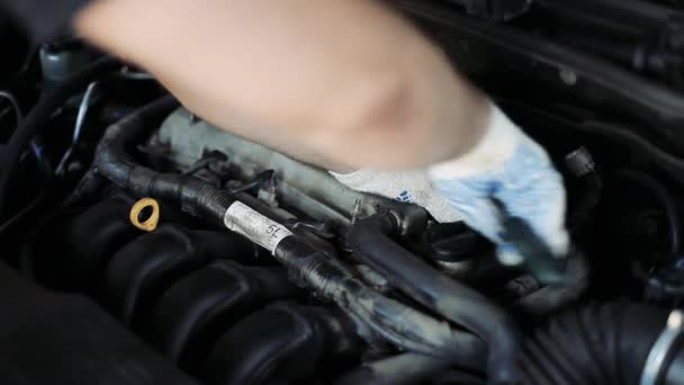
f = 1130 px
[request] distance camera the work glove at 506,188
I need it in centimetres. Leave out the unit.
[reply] 102.6
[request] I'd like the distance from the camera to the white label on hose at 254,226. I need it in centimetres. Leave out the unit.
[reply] 114.1
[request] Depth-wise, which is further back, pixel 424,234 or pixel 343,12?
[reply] pixel 424,234
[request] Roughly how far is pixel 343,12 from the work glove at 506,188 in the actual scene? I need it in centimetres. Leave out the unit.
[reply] 26.6
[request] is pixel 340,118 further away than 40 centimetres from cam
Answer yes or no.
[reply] Yes
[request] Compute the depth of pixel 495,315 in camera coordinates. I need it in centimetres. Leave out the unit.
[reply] 96.2
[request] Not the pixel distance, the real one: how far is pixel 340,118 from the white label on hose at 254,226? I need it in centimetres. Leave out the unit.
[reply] 30.5
